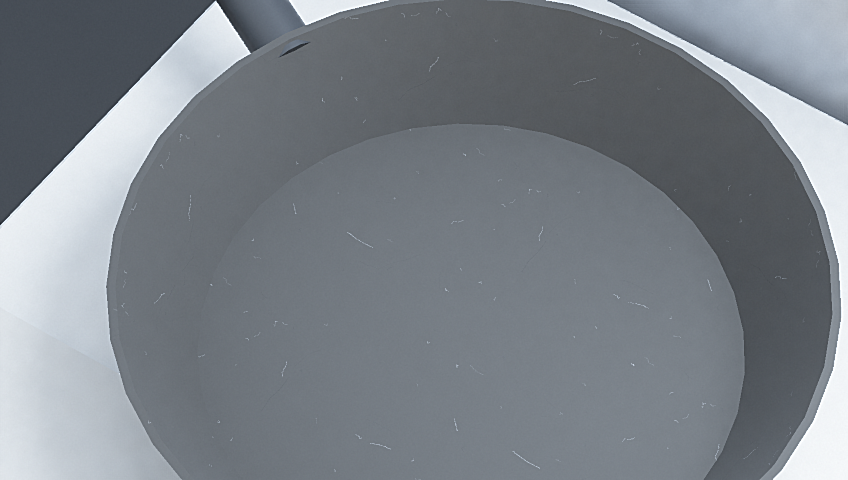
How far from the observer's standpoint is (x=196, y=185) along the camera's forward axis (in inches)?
35.10

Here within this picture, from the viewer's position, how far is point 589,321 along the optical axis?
0.89 m

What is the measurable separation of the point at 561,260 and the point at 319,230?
85mm

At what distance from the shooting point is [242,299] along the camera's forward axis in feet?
2.93

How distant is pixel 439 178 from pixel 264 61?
0.248 feet

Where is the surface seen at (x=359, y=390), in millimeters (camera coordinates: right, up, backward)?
(-22, -51, -872)

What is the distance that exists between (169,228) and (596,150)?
6.24 inches

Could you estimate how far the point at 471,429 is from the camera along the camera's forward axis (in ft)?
2.83

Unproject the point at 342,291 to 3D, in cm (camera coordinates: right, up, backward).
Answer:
(-2.8, -1.8, -89.4)

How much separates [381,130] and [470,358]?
100mm

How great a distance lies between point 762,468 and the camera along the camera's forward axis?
815mm

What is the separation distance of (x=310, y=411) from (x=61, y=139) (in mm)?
1044

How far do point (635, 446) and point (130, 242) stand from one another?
18.0 cm

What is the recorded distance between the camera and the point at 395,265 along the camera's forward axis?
0.90 metres

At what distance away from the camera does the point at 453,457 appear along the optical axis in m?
0.86

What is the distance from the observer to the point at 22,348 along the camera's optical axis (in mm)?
885

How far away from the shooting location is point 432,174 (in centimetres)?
92.3

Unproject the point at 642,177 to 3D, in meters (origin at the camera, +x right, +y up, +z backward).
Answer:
(0.078, 0.022, -0.923)
